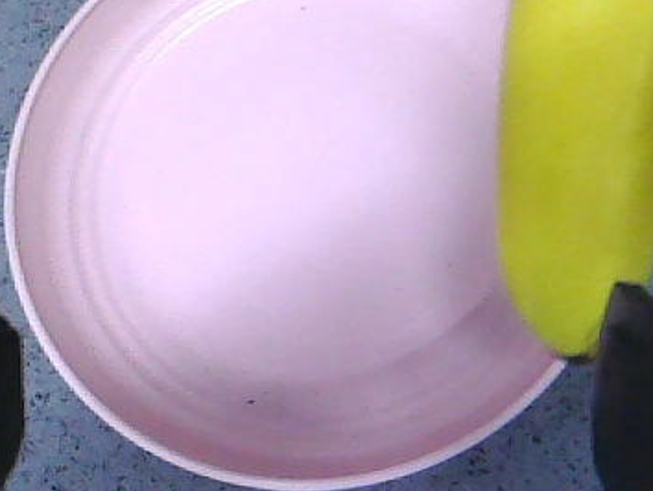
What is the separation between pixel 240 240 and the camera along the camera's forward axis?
303 mm

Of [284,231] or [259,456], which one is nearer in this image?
[259,456]

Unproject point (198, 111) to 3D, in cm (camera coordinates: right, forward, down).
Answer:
(-4.5, 31.8, -4.7)

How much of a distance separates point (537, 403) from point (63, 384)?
0.498ft

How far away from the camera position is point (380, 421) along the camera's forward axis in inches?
10.88

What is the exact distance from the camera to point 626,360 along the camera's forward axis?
0.326 feet

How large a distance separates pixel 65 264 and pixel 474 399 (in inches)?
5.39

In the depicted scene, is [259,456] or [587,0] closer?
[587,0]

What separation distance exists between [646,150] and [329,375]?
0.158m

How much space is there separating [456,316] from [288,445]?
6.5cm

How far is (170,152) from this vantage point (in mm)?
315

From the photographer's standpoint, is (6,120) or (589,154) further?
(6,120)

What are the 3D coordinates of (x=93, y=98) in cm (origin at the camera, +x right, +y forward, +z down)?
(-8.2, 31.6, -5.2)

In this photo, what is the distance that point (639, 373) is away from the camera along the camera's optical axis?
9.7 centimetres

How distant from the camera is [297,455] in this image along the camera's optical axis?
271 mm

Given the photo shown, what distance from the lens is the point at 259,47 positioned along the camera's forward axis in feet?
1.058

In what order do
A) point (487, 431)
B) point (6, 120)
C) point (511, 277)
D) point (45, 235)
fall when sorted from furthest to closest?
1. point (6, 120)
2. point (45, 235)
3. point (487, 431)
4. point (511, 277)

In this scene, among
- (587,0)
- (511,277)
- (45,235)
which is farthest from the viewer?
(45,235)

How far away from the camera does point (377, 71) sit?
315 millimetres

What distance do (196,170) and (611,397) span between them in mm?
226

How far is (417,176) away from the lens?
0.302 meters

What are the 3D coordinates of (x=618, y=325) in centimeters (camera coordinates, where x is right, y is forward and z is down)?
(3.2, 10.2, 0.9)

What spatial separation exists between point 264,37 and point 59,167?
3.35 inches
